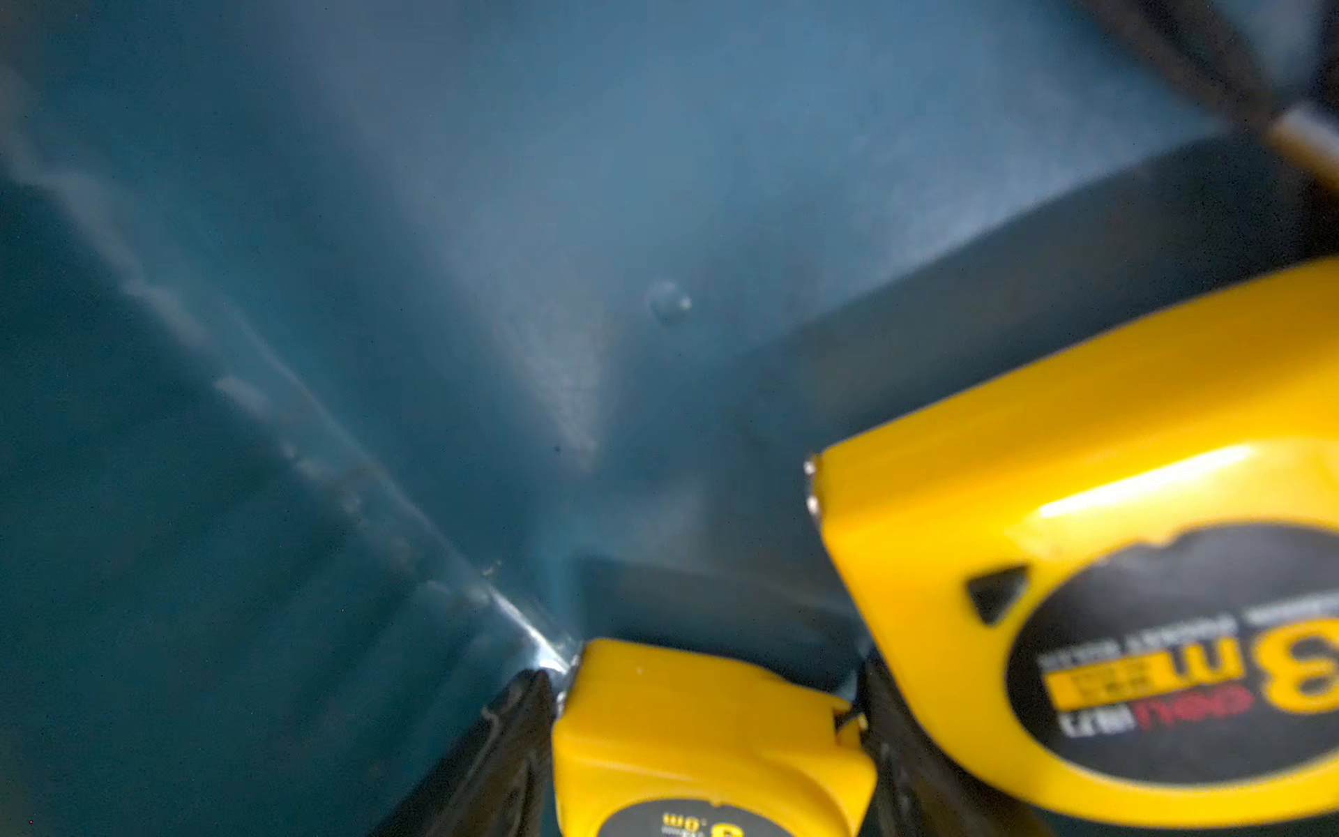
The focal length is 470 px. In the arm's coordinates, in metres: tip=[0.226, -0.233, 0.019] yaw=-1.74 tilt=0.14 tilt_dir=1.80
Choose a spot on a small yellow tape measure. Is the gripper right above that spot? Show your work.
Small yellow tape measure: pixel (710, 747)
Where the gripper would land: (684, 683)
Gap right in the image ≈ 0.006 m
Gap up in the image ≈ 0.011 m, after correcting for the viewing angle (in raw pixels, the point is below the landing spot)
Image right, in the arm's axes = (cos(yaw), sin(yaw)) = (cos(-1.74), sin(-1.74)) = (-0.168, -0.986)
Image up, in the arm's axes = (-sin(yaw), cos(yaw)) = (0.986, -0.168)
Move = gap right · image right + gap up · image up = 0.006 · (-0.168, -0.986) + 0.011 · (0.986, -0.168) = (0.010, -0.008) m
Goal = tip + move = (0.226, -0.233) + (0.010, -0.008) = (0.236, -0.241) m
Distance to move = √(0.010² + (-0.008)²) = 0.013 m
Lined up (within 0.02 m)? 0.013 < 0.02, so yes
